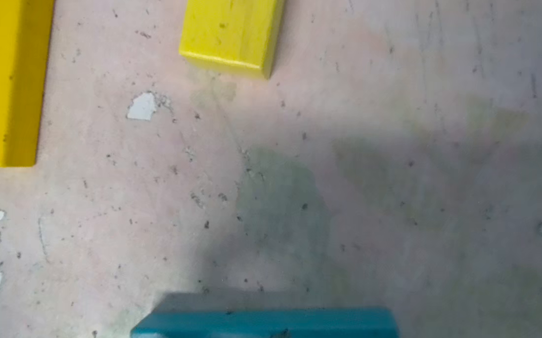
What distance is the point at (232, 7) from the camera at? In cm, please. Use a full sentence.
The distance between the lens and the point at (232, 7) is 10.9cm.
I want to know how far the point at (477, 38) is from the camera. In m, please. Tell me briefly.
The point at (477, 38) sits 0.115m from the camera.
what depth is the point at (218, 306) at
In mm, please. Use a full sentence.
The camera sees the point at (218, 306) at a depth of 126mm.
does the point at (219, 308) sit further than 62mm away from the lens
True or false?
true
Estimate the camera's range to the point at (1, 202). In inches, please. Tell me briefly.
The point at (1, 202) lies at roughly 5.4in from the camera.
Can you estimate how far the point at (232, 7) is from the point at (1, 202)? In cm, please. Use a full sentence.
In the real scene, the point at (1, 202) and the point at (232, 7) are separated by 12.0cm, point to point.
